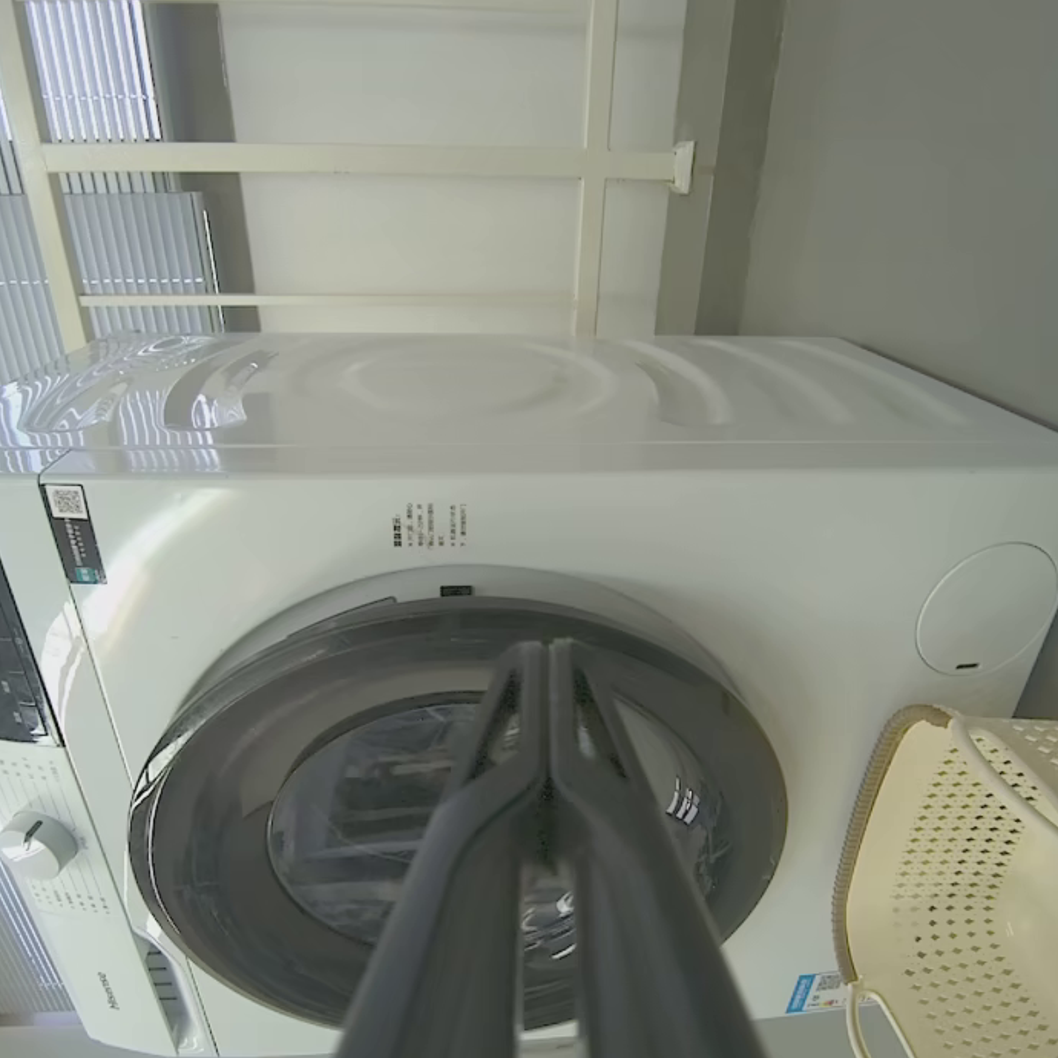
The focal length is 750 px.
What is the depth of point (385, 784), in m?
0.518
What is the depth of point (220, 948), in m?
0.524
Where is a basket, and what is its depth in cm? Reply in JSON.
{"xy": [1032, 914], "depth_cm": 55.4}
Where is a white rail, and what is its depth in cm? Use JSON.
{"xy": [589, 163], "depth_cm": 95.9}
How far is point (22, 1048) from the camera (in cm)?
171.8
